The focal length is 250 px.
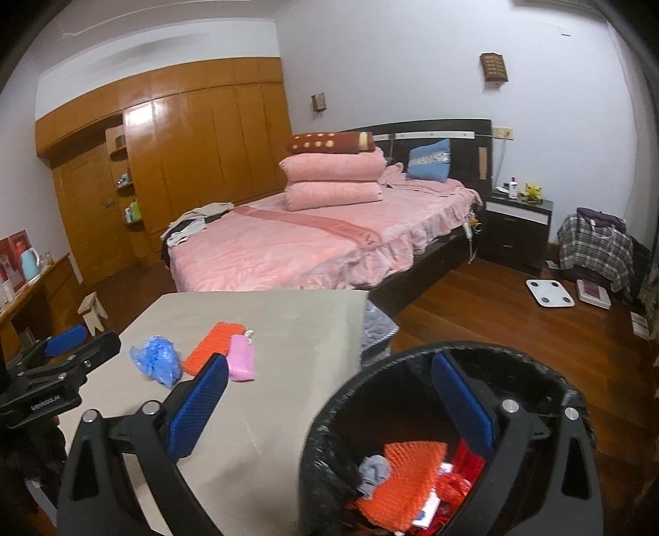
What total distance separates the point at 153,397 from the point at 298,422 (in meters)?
0.260

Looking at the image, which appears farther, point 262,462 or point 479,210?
point 479,210

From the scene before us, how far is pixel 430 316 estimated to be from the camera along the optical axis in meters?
1.174

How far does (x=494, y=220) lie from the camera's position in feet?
4.603

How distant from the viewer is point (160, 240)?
263.8 cm

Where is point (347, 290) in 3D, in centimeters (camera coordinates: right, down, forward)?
(3.8, 1.9, 54.2)

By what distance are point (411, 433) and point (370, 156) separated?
1.382m

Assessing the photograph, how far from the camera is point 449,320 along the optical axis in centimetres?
112.5

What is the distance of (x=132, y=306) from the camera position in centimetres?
180.8

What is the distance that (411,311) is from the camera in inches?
48.49

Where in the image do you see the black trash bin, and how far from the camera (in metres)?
(325, 445), 0.227 metres

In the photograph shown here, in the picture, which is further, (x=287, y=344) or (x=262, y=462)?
(x=287, y=344)

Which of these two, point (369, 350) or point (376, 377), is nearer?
point (376, 377)

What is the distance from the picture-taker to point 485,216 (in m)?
1.446

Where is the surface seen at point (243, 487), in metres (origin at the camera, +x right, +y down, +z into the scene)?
(-0.094, 0.224, 0.196)

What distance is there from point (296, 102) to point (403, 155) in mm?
2019

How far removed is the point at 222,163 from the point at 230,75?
132.9cm

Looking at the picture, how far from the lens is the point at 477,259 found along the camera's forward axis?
159.9cm
